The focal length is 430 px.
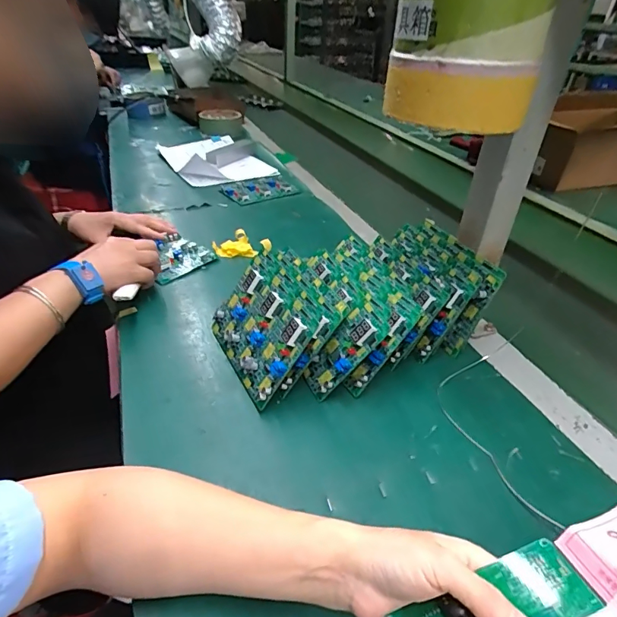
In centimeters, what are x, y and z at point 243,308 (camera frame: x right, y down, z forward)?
(-7.2, 0.0, 48.1)

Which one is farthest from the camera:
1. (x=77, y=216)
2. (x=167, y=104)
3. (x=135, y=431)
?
(x=167, y=104)

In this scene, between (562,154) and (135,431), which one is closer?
(135,431)

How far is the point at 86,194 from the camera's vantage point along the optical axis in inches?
57.88

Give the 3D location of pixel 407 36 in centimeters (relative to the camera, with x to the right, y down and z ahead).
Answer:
(8.1, -22.2, 35.2)

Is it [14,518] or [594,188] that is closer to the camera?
[14,518]

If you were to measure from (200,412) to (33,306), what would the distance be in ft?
0.660

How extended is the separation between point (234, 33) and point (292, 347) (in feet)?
4.467

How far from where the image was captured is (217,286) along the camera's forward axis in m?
0.595

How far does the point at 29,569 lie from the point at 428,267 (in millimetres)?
435

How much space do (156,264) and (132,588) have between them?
37.2cm

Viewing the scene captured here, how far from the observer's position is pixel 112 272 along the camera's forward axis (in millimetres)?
502

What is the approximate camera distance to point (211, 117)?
118.3 cm

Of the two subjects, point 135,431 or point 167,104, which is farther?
point 167,104

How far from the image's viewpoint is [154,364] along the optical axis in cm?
47.4

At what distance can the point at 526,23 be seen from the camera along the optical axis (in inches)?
12.44

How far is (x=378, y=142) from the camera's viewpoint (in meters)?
1.498

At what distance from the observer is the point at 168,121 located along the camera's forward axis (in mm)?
1244

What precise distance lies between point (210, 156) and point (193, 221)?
278 millimetres

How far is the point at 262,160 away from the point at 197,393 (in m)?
0.723

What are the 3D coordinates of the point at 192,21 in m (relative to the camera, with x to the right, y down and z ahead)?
(-0.414, -1.024, 1.540)

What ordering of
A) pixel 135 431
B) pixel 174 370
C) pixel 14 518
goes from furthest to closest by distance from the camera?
pixel 174 370
pixel 135 431
pixel 14 518

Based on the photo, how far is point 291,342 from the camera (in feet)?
1.329
